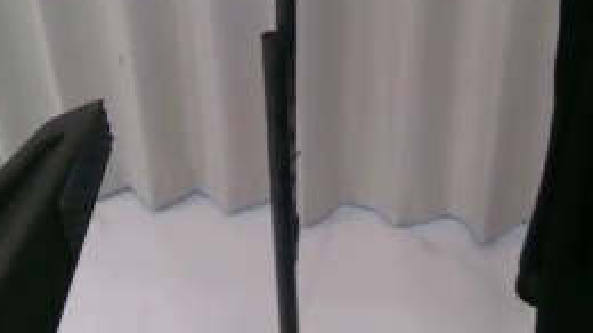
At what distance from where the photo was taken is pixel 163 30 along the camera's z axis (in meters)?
1.57

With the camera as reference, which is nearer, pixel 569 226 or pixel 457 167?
pixel 569 226

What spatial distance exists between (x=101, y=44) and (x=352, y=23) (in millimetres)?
543

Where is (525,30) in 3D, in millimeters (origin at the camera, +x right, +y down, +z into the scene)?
(448, -264, 1417)

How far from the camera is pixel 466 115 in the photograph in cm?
157.3

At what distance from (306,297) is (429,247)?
0.31m

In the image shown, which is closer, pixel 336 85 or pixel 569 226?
pixel 569 226

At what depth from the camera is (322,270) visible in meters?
1.57

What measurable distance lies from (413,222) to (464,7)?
0.51m

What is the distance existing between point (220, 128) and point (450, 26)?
540 mm

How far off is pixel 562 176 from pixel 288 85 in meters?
0.30

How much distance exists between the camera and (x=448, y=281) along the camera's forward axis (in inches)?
60.44

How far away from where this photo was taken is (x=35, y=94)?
5.584ft

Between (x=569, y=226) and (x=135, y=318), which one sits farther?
(x=135, y=318)

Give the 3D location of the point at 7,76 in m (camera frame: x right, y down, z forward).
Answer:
(-0.636, -0.201, 1.671)

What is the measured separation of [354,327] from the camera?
1440mm

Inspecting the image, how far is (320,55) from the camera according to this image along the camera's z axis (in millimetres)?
1544

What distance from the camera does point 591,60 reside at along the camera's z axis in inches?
27.53

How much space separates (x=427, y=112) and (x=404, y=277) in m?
0.35

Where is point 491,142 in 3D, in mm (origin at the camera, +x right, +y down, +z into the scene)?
(411, -50, 1536)

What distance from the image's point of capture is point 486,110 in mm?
1518
